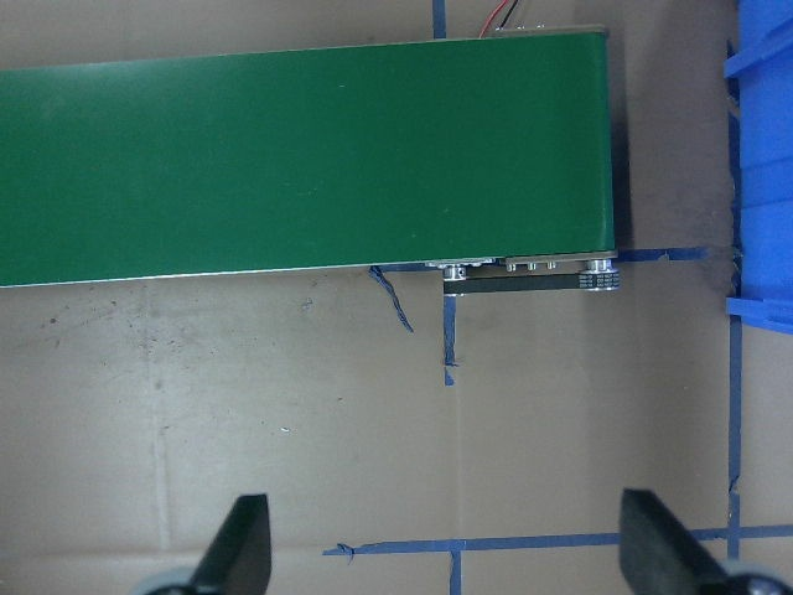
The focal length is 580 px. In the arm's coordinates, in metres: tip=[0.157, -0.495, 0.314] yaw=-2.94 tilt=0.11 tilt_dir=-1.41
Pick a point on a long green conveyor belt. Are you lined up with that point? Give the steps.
Long green conveyor belt: pixel (436, 149)
Where the gripper would land: (413, 367)
Gap right in the picture ~ 0.017 m
Gap up in the picture ~ 0.160 m
Picture right, in the arm's axes = (cos(yaw), sin(yaw)) = (cos(-2.94), sin(-2.94)) = (-0.980, -0.200)
Picture up, in the arm's axes = (-sin(yaw), cos(yaw)) = (0.200, -0.980)
Move = gap right * picture right + gap up * picture up = 0.017 * (-0.980, -0.200) + 0.160 * (0.200, -0.980) = (0.015, -0.160) m
Goal = tip + move = (0.157, -0.495) + (0.015, -0.160) = (0.172, -0.655) m
Length of the move = sqrt(0.015**2 + (-0.160)**2) = 0.161 m
Lined up (within 0.02 m)? 0.161 >= 0.02, so no
